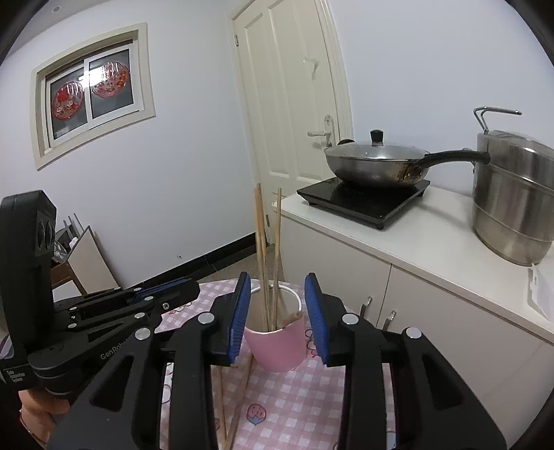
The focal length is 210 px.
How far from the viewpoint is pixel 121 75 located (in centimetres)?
96.7

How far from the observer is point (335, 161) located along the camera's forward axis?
519mm

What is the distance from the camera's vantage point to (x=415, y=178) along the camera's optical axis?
42.7 cm

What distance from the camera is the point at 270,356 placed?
230 millimetres

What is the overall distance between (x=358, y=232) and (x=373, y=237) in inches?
1.42

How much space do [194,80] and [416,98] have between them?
4.729 feet

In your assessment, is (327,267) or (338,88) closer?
(327,267)

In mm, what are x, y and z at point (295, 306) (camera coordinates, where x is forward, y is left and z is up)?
(256, -24, -102)

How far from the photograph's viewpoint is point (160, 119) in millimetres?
1211

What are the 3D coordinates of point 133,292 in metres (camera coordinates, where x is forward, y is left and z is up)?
(0.138, 0.114, -0.054)

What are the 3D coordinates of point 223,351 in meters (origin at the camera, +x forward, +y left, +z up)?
(0.060, 0.018, -0.041)

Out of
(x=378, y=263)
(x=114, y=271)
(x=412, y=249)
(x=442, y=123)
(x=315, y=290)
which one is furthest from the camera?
(x=114, y=271)

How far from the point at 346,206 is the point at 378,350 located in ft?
1.438

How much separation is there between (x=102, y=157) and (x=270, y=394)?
1608 mm

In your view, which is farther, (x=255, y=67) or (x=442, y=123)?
(x=255, y=67)

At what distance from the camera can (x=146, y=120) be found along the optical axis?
1.156 metres

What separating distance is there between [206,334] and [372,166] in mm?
477

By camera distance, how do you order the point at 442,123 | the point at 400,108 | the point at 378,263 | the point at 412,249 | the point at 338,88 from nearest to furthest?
1. the point at 412,249
2. the point at 378,263
3. the point at 442,123
4. the point at 400,108
5. the point at 338,88

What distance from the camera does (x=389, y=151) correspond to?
1.701 feet

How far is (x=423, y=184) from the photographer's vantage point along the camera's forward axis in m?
0.525

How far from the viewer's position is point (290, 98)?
1064mm

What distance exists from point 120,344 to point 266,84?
1459 millimetres

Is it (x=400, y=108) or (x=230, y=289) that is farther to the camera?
(x=400, y=108)
